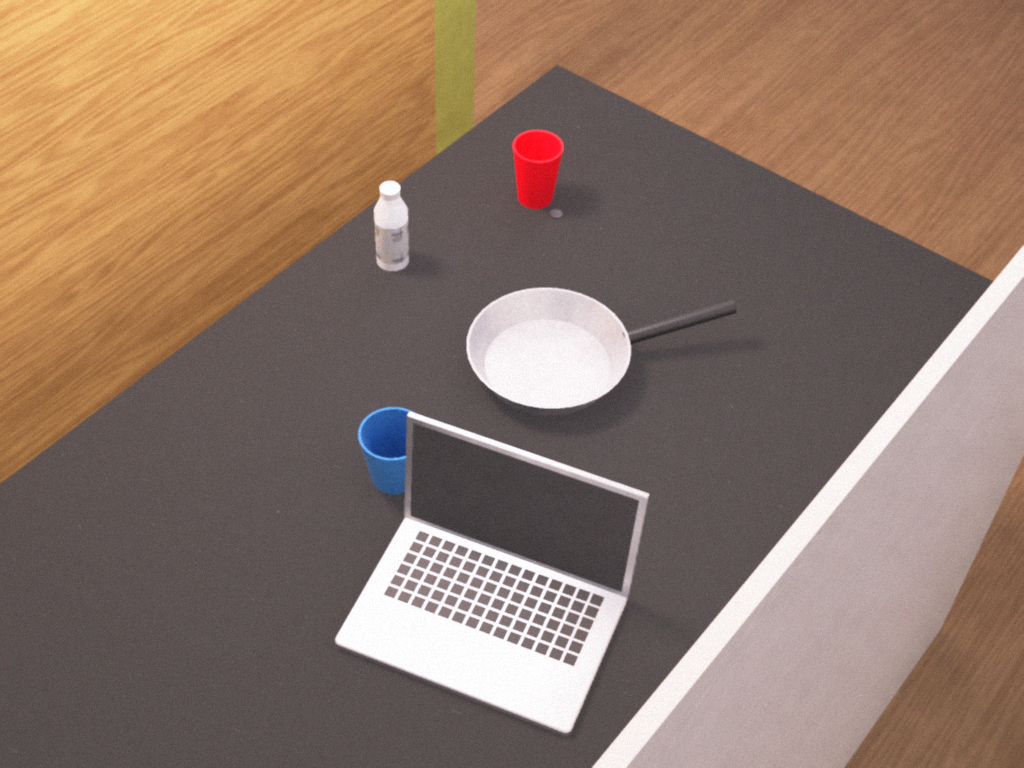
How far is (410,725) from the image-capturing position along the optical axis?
1.740m

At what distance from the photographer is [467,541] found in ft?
6.256

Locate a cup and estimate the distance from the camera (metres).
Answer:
[536,167], 2.287 metres

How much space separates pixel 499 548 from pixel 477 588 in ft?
0.215

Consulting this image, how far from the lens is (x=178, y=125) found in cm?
235.3

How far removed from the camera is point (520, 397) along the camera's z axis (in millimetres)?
2088

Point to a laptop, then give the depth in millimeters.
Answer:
(499,576), 1871 millimeters

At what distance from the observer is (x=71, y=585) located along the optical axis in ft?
6.090

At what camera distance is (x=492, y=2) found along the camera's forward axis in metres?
4.310

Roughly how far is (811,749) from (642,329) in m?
0.660

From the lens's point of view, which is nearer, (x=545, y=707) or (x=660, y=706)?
(x=660, y=706)

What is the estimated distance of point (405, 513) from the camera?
6.308 ft

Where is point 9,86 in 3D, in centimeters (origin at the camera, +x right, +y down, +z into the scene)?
(-70.9, -42.0, 203.0)

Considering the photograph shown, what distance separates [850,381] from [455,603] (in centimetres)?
70.5

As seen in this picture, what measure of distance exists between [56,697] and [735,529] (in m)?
0.899

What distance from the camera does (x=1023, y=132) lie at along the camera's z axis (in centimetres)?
397.6

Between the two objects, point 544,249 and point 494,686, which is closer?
point 494,686

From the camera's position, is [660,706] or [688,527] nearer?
[660,706]

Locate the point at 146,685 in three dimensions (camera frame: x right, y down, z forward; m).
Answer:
(-0.448, 0.370, 1.764)
